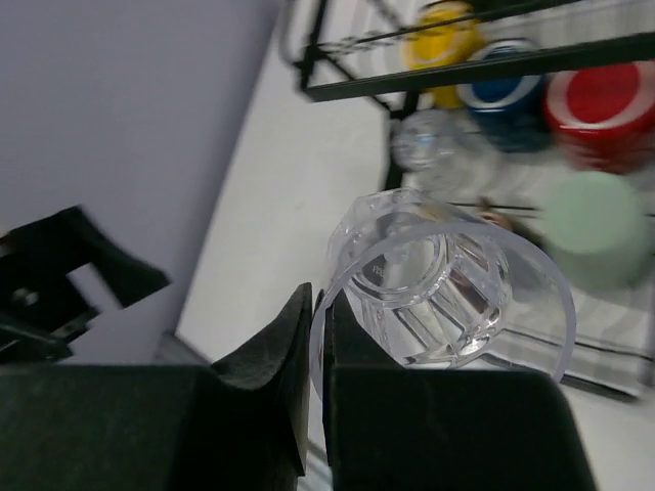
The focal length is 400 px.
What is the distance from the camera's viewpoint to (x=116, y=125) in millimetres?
675

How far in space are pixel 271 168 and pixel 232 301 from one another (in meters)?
0.241

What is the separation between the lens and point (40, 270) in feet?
1.090

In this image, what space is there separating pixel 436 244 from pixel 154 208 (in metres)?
0.708

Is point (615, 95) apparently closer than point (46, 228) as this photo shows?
Yes

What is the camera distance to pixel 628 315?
0.369m

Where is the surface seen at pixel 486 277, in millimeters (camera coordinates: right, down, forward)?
(58, 13, 155)

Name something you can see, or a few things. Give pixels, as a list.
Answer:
- clear ribbed glass [439, 292]

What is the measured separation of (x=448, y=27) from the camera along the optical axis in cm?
43.2

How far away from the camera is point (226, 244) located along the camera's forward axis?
2.418ft

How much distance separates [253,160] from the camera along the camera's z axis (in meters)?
0.737

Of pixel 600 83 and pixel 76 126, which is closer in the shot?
pixel 600 83

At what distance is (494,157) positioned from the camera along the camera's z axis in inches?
18.50

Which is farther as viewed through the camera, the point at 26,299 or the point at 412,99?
the point at 412,99

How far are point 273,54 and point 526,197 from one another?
55.2cm

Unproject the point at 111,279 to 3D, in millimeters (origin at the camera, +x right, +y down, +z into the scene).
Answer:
(-195, 32, 347)

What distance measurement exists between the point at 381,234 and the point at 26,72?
2.239ft

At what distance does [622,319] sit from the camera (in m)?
0.367
